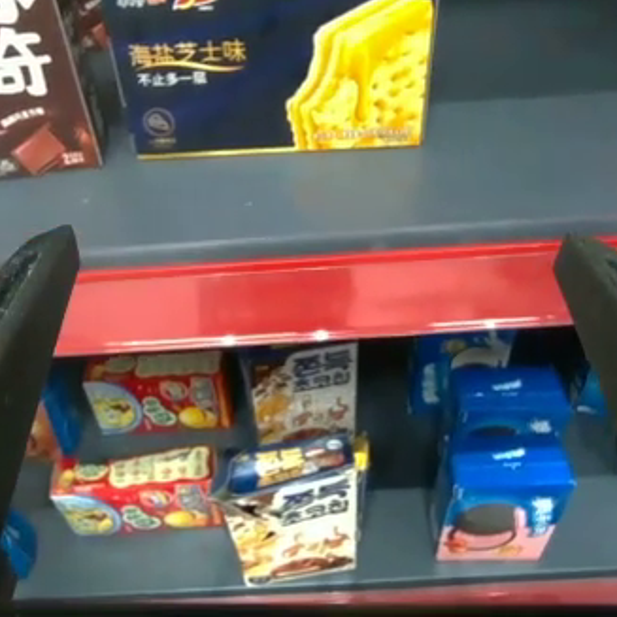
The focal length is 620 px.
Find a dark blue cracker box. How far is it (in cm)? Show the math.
Location: (270, 29)
Endpoints: (112, 51), (432, 36)
Size in pixels = sqrt((432 - 112)^2 + (51 - 36)^2) = 320 px
Physical size ≈ 15.6 cm
Depth = focal length * physical size / size in pixels = 620 * 15.6 / 320 = 30.2 cm
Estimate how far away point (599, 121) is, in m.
0.354
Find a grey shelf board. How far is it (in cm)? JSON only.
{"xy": [614, 129], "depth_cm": 34.8}
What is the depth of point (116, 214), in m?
0.310
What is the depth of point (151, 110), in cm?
32.4
